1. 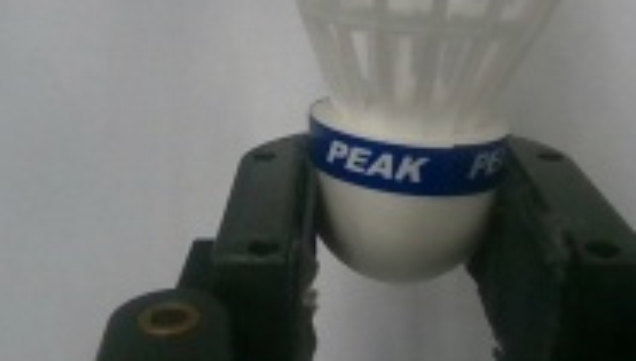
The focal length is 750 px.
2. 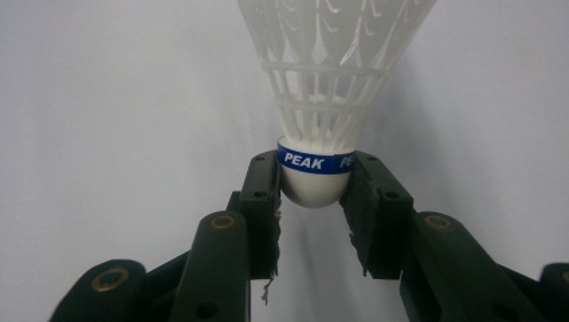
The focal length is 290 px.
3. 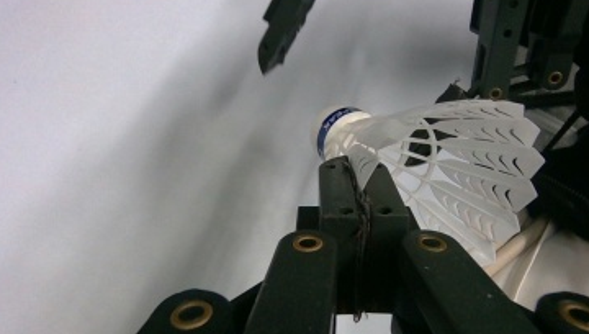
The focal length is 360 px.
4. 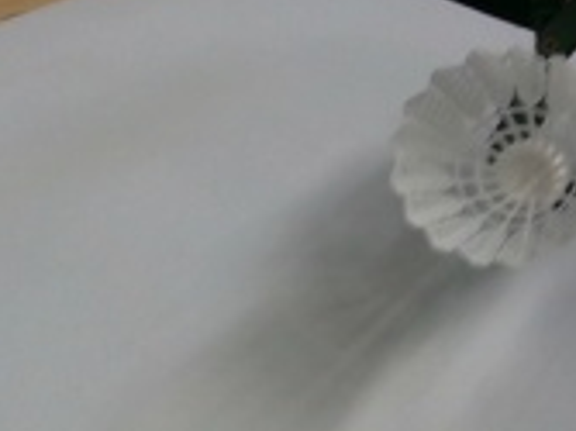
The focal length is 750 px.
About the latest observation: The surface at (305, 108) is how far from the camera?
46.5 cm.
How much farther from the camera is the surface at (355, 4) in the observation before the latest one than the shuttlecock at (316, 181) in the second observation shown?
26.6 cm.
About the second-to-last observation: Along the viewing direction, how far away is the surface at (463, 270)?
6.4 cm.
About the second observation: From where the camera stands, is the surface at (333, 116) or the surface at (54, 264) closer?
The surface at (333, 116).
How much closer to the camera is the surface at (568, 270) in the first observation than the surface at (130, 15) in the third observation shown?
20.9 cm.
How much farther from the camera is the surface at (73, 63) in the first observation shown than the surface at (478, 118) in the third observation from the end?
3.3 cm.
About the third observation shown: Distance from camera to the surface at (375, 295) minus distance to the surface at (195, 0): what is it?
-22.1 cm.
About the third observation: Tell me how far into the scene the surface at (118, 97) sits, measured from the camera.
24.7 cm.
